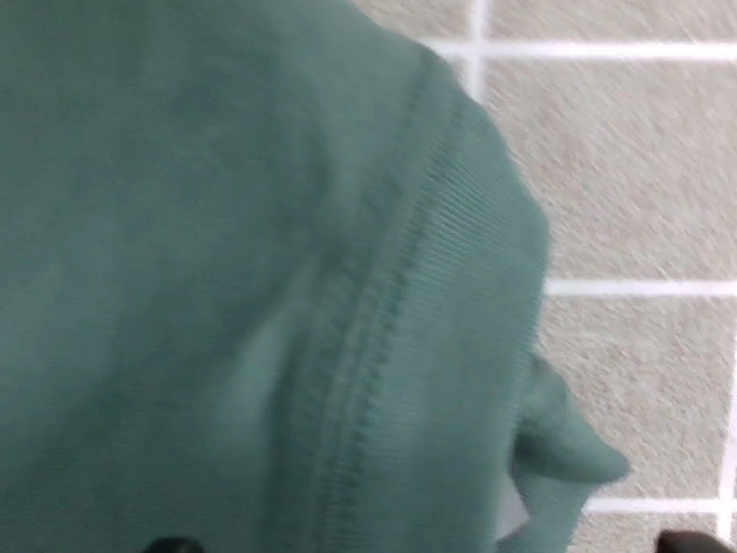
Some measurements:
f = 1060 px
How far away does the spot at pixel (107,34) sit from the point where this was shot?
173 mm
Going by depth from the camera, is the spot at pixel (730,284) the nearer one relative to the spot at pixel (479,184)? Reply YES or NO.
NO
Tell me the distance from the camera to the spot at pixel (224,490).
182 mm
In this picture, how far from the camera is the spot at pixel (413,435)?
176 mm
